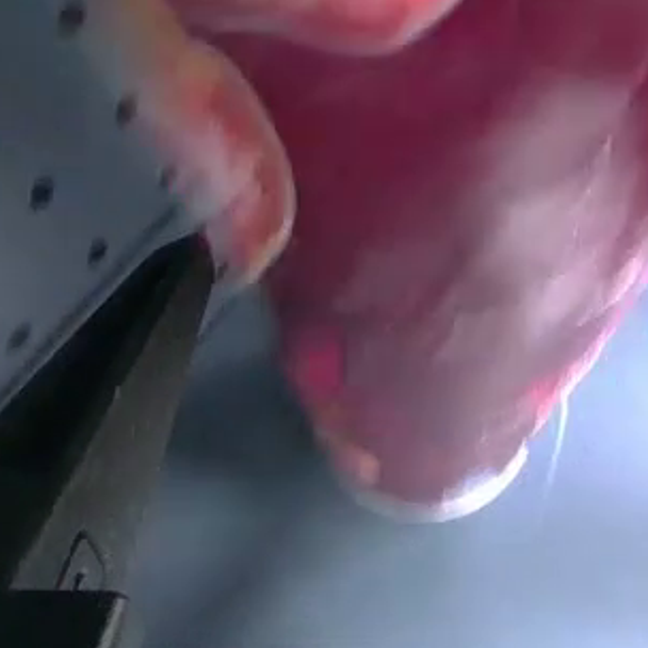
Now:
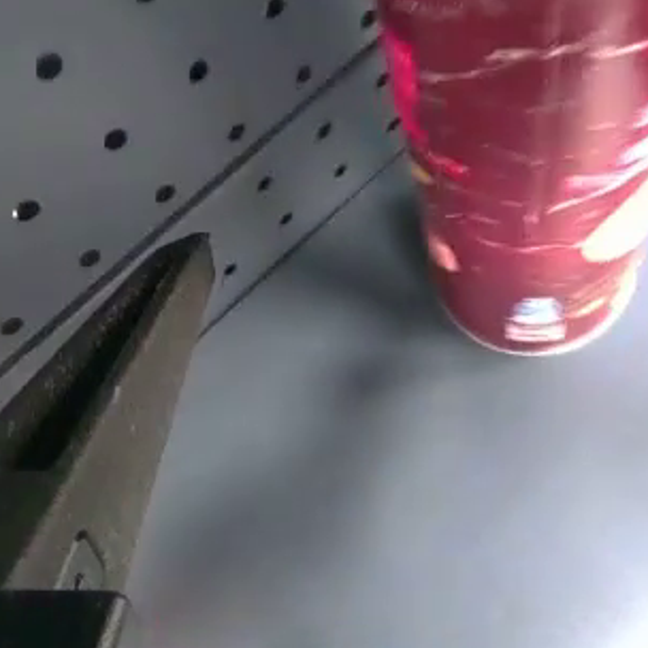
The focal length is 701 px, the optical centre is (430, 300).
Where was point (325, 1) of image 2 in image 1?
[111, 162]
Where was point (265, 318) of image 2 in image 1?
hidden
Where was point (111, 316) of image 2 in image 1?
on the gripper
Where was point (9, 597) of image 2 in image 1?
on the gripper
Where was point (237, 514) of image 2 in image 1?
out of view
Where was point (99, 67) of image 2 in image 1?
out of view
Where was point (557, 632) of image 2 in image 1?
out of view
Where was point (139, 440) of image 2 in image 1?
on the gripper
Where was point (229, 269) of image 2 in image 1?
hidden
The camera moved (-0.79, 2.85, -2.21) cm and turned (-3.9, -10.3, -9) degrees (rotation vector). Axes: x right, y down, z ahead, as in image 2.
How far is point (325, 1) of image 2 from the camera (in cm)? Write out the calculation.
In image 1: (111, 162)
Lens distortion: small
With the camera's turn undone = (111, 162) rotated by (3.9, 10.3, 9) degrees = (276, 85)
Parallax in y = 85 - 1 = 84 px
Pixels from centre = 85 - 300 = -215 px
Depth = (focal length · move down - pixels from centre · move ahead) / parallax = (701 · 2.85 - (-215) · (-2.21)) / 84 = (1997.85 - 475.15) / 84 = 1522.7 / 84 = 18.1 cm
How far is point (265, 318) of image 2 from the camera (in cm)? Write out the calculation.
In image 1: hidden, so can't triangulate
Estimated depth ≈ 23.3 cm
